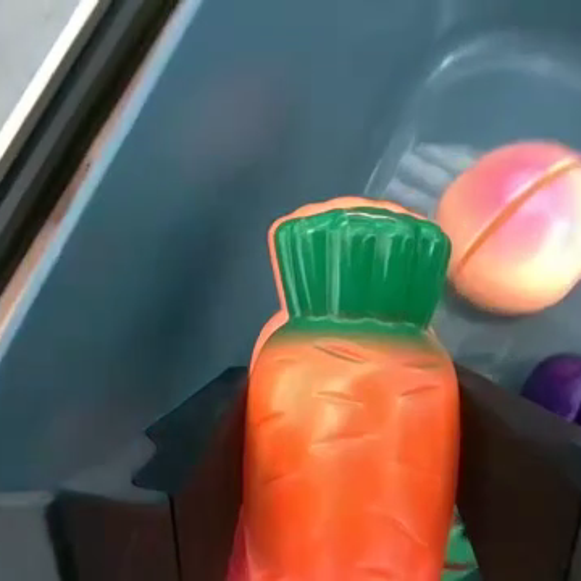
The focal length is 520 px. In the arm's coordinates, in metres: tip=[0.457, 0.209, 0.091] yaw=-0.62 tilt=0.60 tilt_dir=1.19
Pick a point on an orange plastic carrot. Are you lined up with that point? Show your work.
Orange plastic carrot: at (346, 428)
Going straight down, the gripper lands at: (339, 386)
Gap right in the image: about 0.002 m
Gap up in the image: about -0.008 m
Image right, in the arm's axes = (cos(yaw), sin(yaw)) = (cos(-0.62), sin(-0.62)) = (0.814, -0.581)
Image up, in the arm's axes = (-sin(yaw), cos(yaw)) = (0.581, 0.814)
Move = gap right * image right + gap up * image up = 0.002 * (0.814, -0.581) + (-0.008) * (0.581, 0.814) = (-0.003, -0.008) m
New position = tip + move = (0.457, 0.209) + (-0.003, -0.008) = (0.454, 0.201) m
Distance to move = sqrt((-0.003)^2 + (-0.008)^2) = 0.009 m
Lined up (within 0.02 m)? 0.009 < 0.02, so yes
